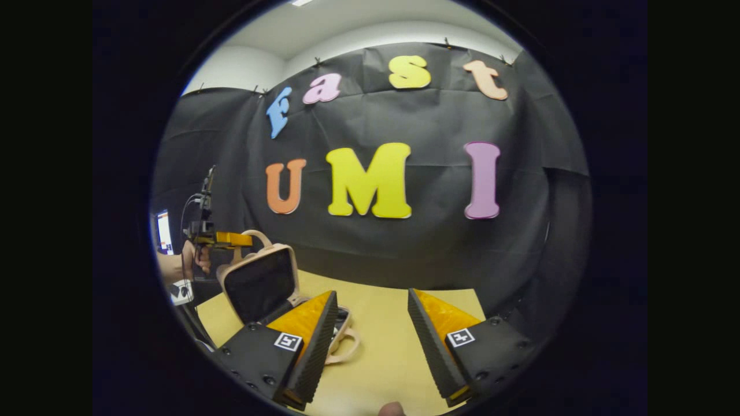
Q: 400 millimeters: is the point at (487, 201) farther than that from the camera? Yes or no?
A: Yes
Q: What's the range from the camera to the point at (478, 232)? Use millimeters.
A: 660 millimeters
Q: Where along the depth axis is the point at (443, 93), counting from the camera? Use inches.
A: 21.5 inches
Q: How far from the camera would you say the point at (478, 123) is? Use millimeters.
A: 540 millimeters
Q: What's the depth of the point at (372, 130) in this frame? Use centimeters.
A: 70.4 centimeters
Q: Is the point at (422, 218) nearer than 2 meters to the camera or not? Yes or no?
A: Yes
